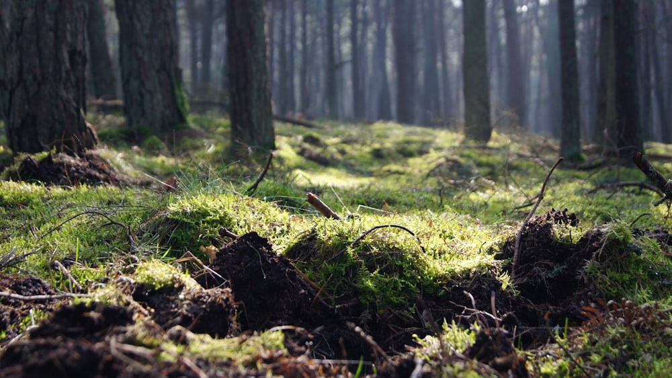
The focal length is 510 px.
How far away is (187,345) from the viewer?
6.85 feet

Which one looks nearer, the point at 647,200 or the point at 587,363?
the point at 587,363

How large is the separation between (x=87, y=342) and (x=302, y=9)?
32.2 metres

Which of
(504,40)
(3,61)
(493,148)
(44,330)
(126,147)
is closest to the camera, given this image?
(44,330)

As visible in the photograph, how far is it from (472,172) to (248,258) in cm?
607

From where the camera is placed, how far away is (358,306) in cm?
304

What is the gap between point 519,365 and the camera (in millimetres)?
2236

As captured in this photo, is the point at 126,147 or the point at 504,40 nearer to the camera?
the point at 126,147

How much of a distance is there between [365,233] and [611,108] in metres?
9.53

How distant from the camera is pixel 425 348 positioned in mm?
2549

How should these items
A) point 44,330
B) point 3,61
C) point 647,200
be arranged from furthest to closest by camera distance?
point 3,61, point 647,200, point 44,330

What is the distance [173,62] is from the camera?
930cm

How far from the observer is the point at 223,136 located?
956cm

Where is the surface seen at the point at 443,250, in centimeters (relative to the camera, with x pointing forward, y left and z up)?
(344, -72, -41)

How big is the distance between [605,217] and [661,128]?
68.5 feet

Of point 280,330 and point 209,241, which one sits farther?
point 209,241

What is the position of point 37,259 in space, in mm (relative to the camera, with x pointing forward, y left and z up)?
(3143, 1827, -429)

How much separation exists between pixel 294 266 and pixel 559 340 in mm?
1465

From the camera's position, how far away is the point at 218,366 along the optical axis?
194 centimetres

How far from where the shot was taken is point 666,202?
158 inches

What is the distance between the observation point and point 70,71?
19.4 feet

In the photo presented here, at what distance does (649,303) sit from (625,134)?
705 cm

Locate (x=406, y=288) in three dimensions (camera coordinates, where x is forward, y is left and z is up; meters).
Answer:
(3.12, -0.43, -0.61)
